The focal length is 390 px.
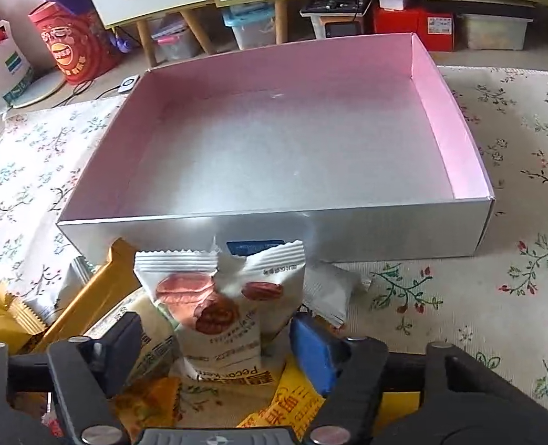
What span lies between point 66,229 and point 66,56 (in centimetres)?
132.1

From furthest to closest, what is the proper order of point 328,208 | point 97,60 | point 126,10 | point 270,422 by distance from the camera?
point 97,60 > point 126,10 > point 328,208 > point 270,422

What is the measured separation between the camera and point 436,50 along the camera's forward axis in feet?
3.135

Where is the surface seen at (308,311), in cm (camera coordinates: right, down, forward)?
(1.5, 3.8, 16.4)

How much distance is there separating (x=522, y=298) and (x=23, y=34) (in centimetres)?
191.6

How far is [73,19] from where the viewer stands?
110.6 cm

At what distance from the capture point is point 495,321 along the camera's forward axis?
178 millimetres

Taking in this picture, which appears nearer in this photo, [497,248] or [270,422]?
[270,422]

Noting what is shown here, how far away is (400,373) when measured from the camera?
3.38 inches

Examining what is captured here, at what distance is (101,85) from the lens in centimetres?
121.4

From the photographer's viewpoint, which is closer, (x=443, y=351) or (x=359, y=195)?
(x=443, y=351)

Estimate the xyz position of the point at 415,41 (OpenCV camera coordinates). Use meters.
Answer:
(0.122, -0.149, 0.286)

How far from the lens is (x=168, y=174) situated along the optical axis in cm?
29.7

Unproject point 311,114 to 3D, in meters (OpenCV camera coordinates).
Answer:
(0.032, -0.088, 0.313)

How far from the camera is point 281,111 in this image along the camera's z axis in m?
0.324

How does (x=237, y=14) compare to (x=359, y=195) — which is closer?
(x=359, y=195)

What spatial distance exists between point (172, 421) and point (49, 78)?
171.2 cm

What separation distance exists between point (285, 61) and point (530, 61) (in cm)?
97.1

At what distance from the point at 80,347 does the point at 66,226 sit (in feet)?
0.509

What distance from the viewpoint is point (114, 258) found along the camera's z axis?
8.15 inches

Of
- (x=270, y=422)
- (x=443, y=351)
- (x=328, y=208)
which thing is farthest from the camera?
(x=328, y=208)

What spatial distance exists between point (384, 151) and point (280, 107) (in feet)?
0.340

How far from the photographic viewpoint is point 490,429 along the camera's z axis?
5.4 centimetres
